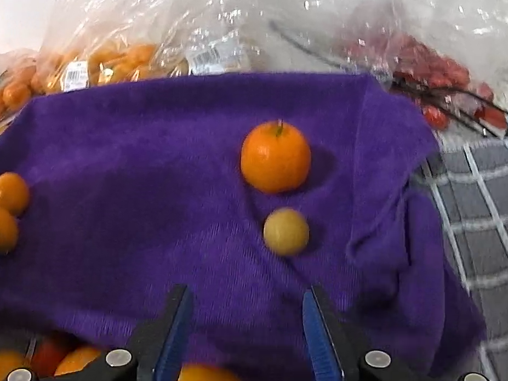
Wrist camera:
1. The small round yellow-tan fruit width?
Around 24 mm
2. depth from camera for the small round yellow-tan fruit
Around 171 mm
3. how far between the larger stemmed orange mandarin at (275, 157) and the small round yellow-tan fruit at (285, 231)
Around 45 mm
